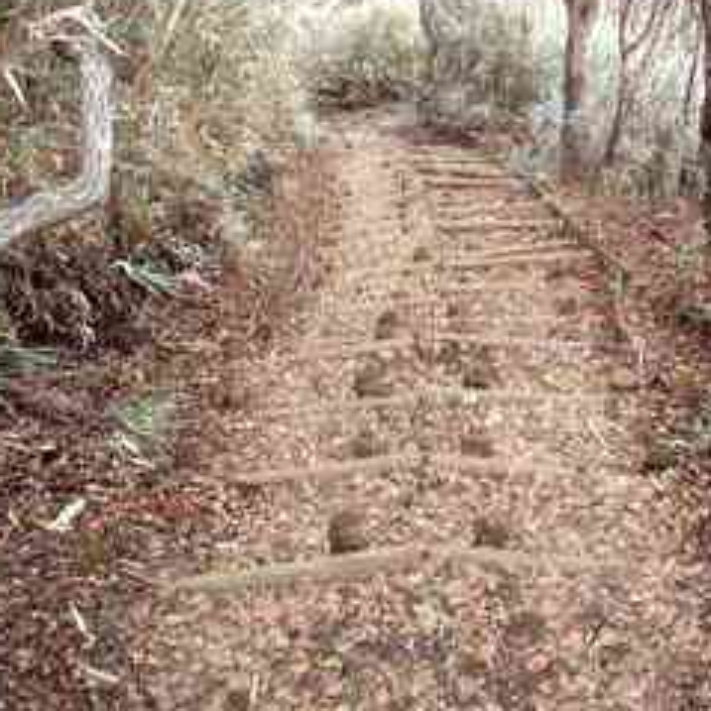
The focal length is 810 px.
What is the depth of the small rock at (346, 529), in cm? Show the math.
Edges: (346, 509), (346, 553)
True size ~ 12.7 cm
Size in pixels = 553 - 509 = 44 px
Distance from the camera = focal length * true size / size in pixels = 810 * 12.7 / 44 = 233.8 cm
